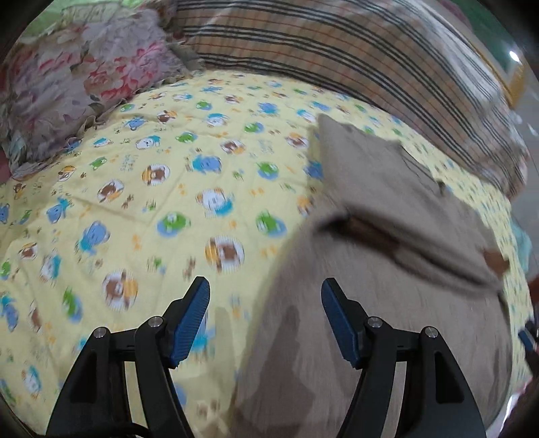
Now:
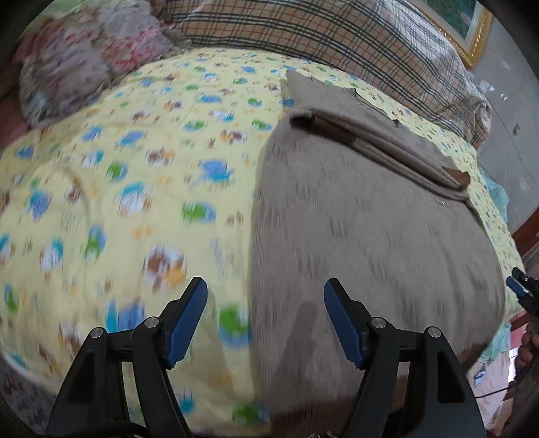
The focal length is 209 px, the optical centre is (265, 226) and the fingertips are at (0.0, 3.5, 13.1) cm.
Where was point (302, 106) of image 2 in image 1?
[335, 198]
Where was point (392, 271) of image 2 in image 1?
out of view
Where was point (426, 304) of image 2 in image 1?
out of view
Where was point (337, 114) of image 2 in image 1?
[381, 212]
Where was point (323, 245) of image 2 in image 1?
out of view
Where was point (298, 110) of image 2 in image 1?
[328, 210]
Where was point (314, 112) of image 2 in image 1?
[351, 212]
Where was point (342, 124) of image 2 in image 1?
[386, 228]
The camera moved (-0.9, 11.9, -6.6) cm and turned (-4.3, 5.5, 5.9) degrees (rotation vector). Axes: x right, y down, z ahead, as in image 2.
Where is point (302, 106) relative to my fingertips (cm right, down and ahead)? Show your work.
Same point in image 1: (335, 198)
Lens distortion: too large to triangulate
Estimated depth ≈ 24.6 cm
Right of the camera ≈ 5.1 cm
Down from the camera ≈ -16.3 cm
Offset = (right, down, depth) - fingertips = (5.1, -16.3, 24.6) - (0.0, 3.5, 13.1) = (5.1, -19.8, 11.5) cm
Between the fingers? no
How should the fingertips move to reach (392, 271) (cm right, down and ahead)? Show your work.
Same point in image 1: out of view, so can't triangulate
Estimated depth ≈ 15.5 cm
Right of the camera ≈ 11.2 cm
Down from the camera ≈ 3.9 cm
Offset = (right, down, depth) - fingertips = (11.2, 3.9, 15.5) - (0.0, 3.5, 13.1) = (11.2, 0.4, 2.4) cm
Between the fingers? no
